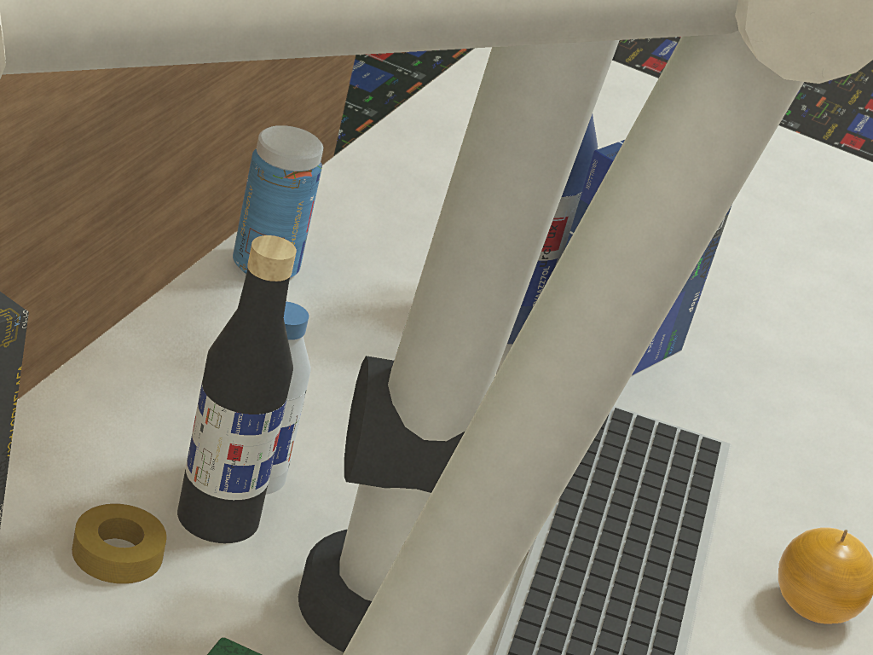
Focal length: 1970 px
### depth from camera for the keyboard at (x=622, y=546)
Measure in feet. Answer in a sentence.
It's 4.9 ft away.

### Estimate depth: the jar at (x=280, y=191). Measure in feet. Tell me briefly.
5.4 ft.

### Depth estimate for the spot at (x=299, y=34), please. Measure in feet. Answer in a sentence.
I'd say 2.5 ft.

